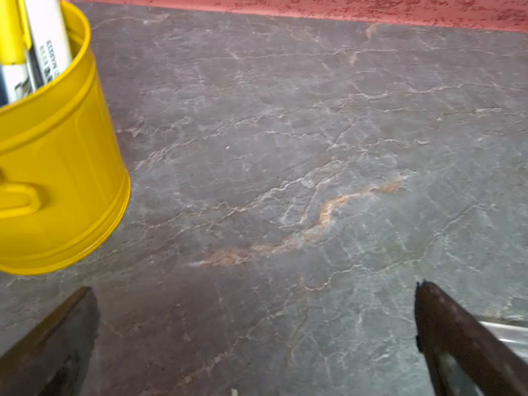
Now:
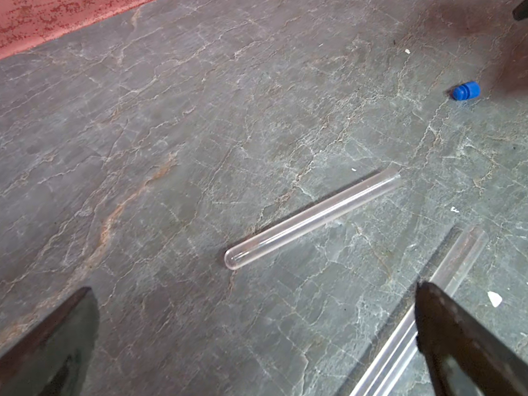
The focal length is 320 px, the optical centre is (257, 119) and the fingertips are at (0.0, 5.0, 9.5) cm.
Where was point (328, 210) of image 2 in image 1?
out of view
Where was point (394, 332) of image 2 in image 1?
out of view
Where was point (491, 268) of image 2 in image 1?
out of view
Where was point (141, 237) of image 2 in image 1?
[362, 242]
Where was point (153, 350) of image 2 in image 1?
[368, 378]
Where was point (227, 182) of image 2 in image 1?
[465, 241]
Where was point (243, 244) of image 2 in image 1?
[487, 326]
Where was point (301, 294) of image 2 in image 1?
out of view
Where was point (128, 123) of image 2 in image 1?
[356, 122]
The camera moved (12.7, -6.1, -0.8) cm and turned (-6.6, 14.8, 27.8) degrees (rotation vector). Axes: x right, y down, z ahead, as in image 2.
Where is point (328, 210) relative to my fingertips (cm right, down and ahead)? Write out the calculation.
Same point in image 1: out of view, so can't triangulate
Depth ≈ 24.9 cm
Right of the camera ≈ 5.6 cm
Down from the camera ≈ 6.6 cm
Offset = (right, down, depth) − fingertips = (5.6, 6.6, 24.9) − (0.0, 5.0, 9.5) = (5.6, 1.6, 15.4) cm
Would closing now pinch that exact spot? no
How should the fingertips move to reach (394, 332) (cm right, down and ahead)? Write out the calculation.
Same point in image 1: out of view, so can't triangulate
Depth ≈ 20.6 cm
Right of the camera ≈ 8.9 cm
Down from the camera ≈ 12.8 cm
Offset = (right, down, depth) − fingertips = (8.9, 12.8, 20.6) − (0.0, 5.0, 9.5) = (8.9, 7.8, 11.1) cm
Would closing now pinch that exact spot? no
